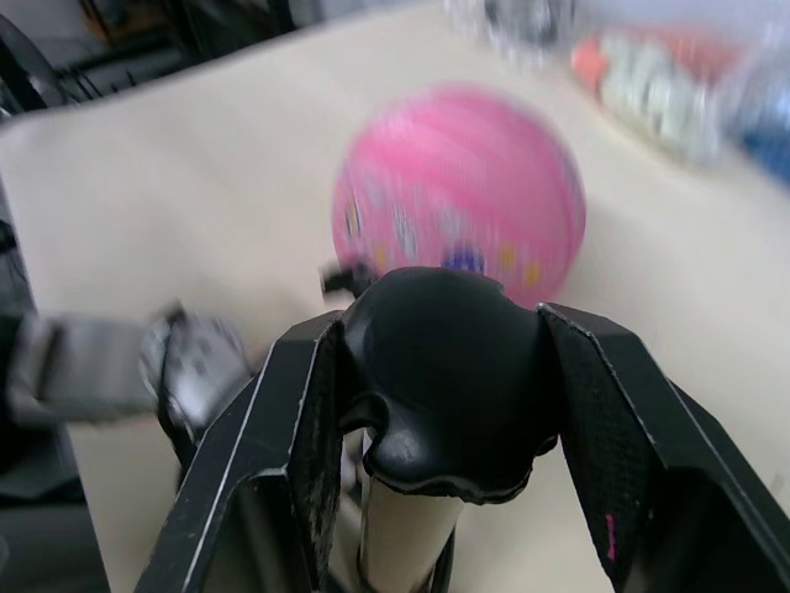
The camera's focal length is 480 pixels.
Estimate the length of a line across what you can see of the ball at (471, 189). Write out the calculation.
True span ≈ 17.2 cm
Endpoints: (345, 161), (586, 216)
Span in the image = sqrt((586 - 345)^2 + (216 - 161)^2) = 247 px
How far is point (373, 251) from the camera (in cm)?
31.6
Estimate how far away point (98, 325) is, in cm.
28.7
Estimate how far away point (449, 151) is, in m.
0.290
